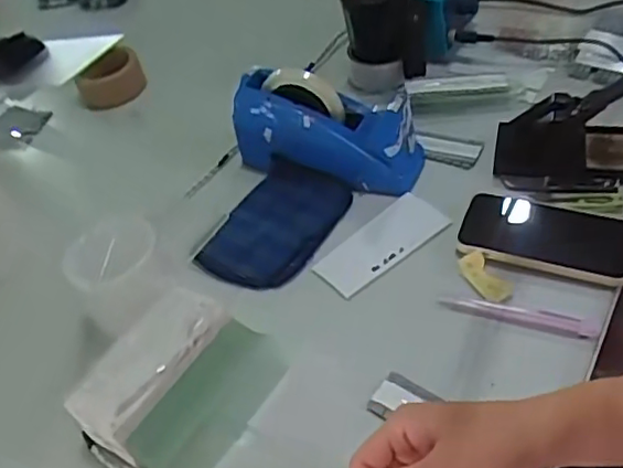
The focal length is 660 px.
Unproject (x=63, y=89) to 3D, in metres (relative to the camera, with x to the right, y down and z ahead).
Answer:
(-0.356, -0.207, 0.956)

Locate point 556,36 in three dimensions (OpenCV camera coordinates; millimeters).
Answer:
(341, -274, 916)

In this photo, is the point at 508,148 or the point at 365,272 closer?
the point at 365,272

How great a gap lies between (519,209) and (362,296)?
184 millimetres

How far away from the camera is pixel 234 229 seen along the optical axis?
728 millimetres

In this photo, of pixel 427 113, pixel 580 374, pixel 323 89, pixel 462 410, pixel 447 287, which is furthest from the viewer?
pixel 427 113

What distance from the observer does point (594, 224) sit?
2.140ft

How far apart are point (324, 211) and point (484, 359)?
227mm

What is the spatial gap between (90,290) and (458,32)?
58.5 cm

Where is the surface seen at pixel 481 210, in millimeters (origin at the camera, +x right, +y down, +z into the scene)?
(175, -24, 677)

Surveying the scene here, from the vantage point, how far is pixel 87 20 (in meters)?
1.176

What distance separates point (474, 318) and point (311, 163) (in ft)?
0.847

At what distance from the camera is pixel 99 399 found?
1.749 ft

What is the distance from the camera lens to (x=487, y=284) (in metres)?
0.632

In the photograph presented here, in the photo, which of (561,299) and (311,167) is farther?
(311,167)

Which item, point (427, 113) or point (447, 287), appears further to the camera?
point (427, 113)

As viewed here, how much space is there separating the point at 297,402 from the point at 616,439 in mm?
262

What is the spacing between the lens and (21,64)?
0.986m

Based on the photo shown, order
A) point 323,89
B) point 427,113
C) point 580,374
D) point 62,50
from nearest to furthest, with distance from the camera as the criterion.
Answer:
point 580,374, point 323,89, point 427,113, point 62,50

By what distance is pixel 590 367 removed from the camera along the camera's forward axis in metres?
0.573

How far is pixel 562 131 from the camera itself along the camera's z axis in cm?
70.7

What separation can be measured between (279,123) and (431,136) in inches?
7.52

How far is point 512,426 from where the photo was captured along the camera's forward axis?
0.403 meters
